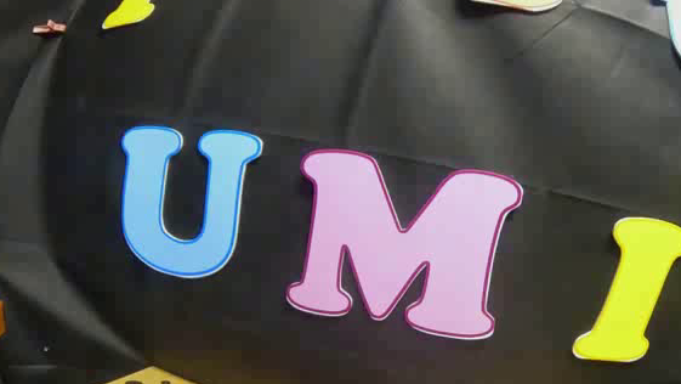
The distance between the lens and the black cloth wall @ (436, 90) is 656 millimetres.
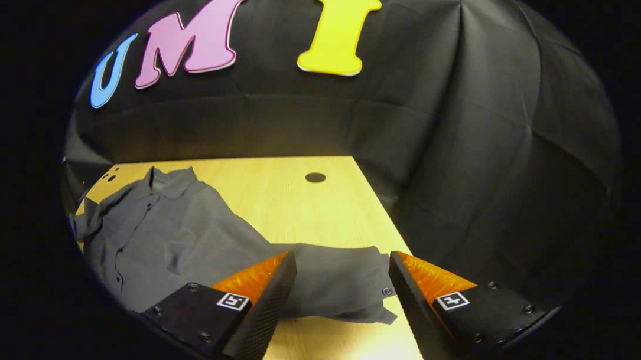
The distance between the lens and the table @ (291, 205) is 399 millimetres.
